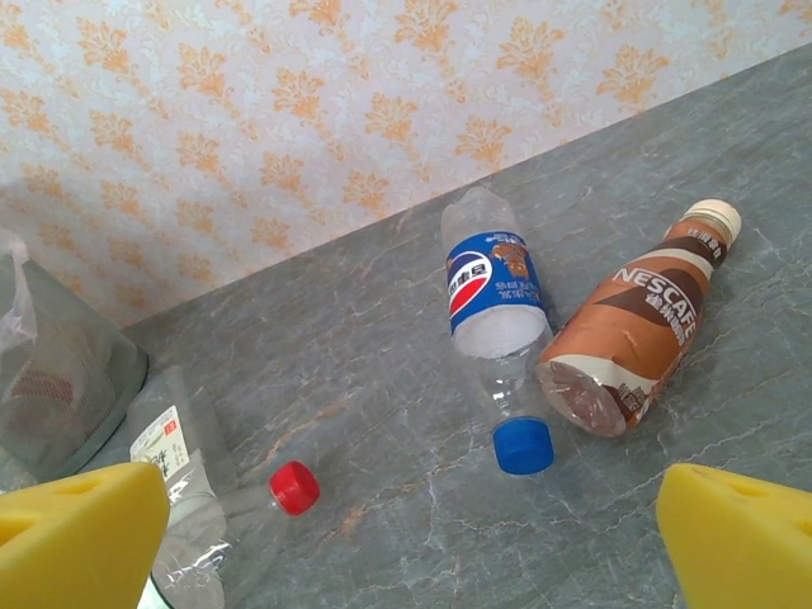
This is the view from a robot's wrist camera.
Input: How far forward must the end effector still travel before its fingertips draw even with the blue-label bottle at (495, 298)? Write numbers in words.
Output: Twenty-one centimetres.
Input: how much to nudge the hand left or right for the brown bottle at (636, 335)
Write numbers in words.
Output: Right by eleven centimetres.
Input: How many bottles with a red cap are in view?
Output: There is one bottle with a red cap.
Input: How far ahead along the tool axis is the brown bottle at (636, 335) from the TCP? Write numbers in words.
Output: Fourteen centimetres.
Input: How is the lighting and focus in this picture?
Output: Evenly lit, slightly soft focus
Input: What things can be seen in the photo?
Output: Plastic bottles, a mesh bin with a bag, patterned wallpaper, a grey marbled surface and yellow gripper fingers
